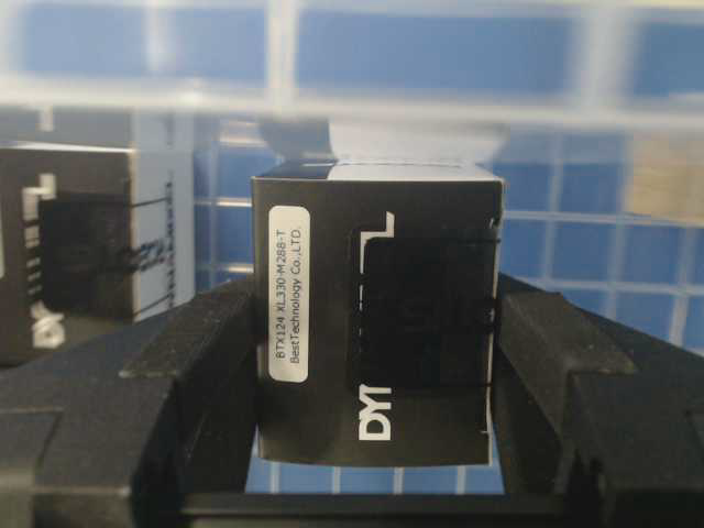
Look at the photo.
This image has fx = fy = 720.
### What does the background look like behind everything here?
blue with pale grid lines

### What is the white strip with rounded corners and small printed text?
It is a label sticker.

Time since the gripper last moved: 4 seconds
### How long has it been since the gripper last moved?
4 seconds

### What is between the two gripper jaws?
a black box

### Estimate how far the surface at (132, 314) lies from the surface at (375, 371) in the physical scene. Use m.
0.083 metres

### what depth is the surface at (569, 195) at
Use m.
0.233 metres

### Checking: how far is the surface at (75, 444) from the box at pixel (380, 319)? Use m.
0.068 metres

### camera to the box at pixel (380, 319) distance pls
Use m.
0.132 metres

